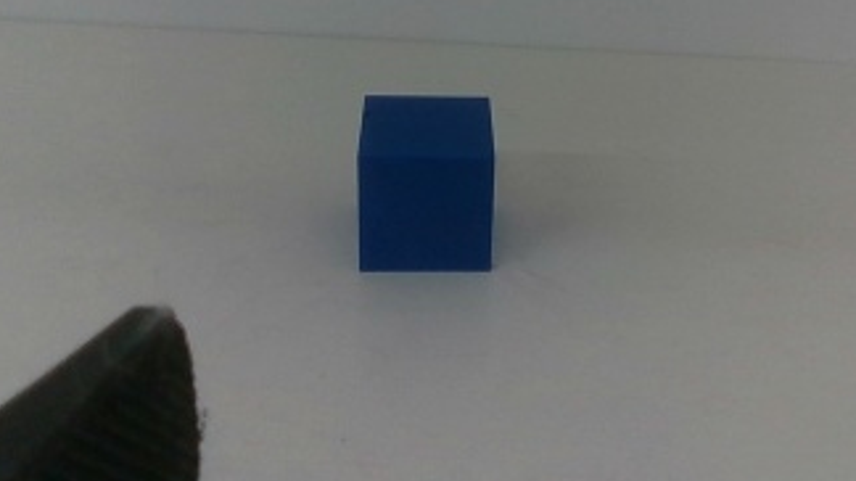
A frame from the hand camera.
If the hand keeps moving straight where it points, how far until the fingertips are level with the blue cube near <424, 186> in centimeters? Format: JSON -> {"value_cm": 29.4}
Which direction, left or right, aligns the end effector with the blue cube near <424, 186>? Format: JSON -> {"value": "left"}
